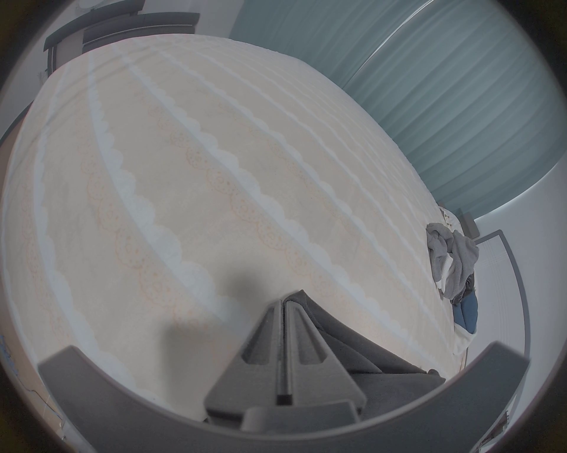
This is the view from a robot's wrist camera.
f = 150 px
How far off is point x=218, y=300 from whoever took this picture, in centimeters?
8.0cm.
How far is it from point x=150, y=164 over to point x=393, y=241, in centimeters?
30.1cm.
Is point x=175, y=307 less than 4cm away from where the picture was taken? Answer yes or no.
No.
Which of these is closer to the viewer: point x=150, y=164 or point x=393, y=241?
Point x=150, y=164.
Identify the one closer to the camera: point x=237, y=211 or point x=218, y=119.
Point x=237, y=211.
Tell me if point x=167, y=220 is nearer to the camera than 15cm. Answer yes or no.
Yes.
